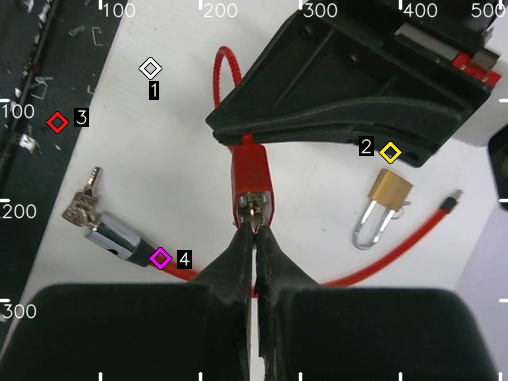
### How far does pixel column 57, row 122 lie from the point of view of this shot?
0.254 metres

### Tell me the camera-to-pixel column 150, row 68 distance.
0.260 metres

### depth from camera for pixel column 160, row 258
0.299 metres

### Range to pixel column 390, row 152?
0.178 metres

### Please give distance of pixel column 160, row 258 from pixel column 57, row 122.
0.148 metres

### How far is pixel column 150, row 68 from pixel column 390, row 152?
0.203 metres

